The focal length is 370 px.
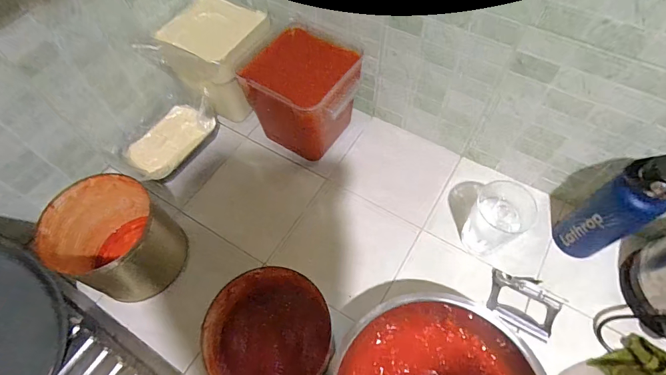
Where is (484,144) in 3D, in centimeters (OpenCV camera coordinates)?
(27.9, -7.9, 68.3)

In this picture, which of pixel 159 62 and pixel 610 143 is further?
pixel 159 62

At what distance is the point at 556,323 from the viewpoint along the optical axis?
1.882 ft

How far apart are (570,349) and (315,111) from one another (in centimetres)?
53.5

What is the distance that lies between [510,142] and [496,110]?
0.231 feet

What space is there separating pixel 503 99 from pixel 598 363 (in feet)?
1.38

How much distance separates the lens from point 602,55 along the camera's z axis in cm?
46.0

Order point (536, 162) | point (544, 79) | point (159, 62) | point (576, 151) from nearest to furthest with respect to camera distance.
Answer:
point (544, 79) < point (576, 151) < point (536, 162) < point (159, 62)

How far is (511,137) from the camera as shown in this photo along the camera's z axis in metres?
0.63

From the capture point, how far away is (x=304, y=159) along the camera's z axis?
0.75 m

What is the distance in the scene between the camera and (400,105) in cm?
72.5

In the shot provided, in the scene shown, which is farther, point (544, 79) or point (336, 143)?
point (336, 143)

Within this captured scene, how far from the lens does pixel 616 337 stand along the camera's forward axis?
1.851ft

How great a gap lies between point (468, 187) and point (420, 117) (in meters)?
0.16

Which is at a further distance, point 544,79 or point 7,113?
point 7,113

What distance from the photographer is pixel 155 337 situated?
0.58m

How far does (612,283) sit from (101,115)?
95.3 cm

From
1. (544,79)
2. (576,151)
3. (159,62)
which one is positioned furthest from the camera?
(159,62)

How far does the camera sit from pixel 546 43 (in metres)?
0.49

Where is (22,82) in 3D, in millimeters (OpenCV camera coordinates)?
(-490, -166, 586)

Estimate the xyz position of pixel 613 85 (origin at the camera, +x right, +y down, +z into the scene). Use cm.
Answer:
(36.3, -13.2, 48.0)

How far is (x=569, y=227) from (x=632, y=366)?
21.0cm

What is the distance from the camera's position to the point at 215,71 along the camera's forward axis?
658 mm
